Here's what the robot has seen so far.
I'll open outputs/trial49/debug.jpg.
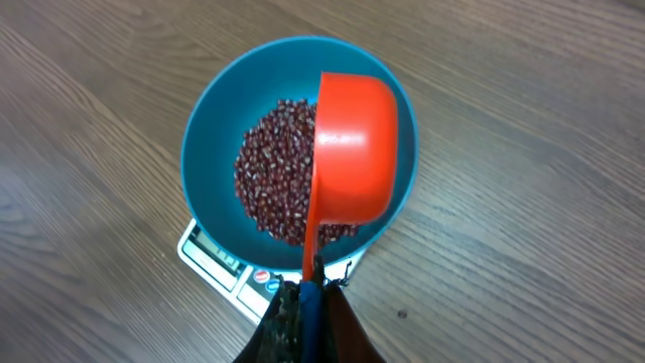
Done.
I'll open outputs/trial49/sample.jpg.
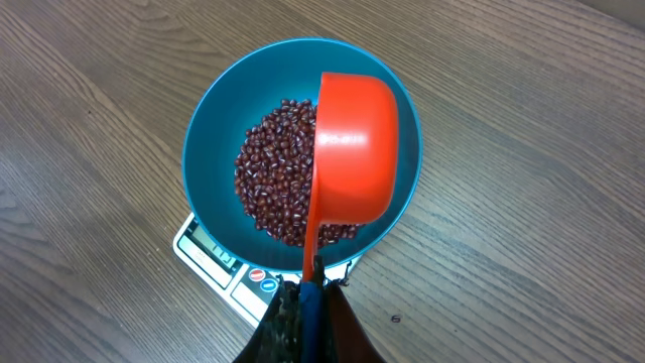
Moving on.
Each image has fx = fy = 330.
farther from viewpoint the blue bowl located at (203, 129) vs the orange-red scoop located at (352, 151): the blue bowl
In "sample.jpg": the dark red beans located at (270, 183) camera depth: 27.2 cm
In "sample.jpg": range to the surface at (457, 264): 28.4 cm
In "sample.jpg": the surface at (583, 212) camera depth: 27.7 cm
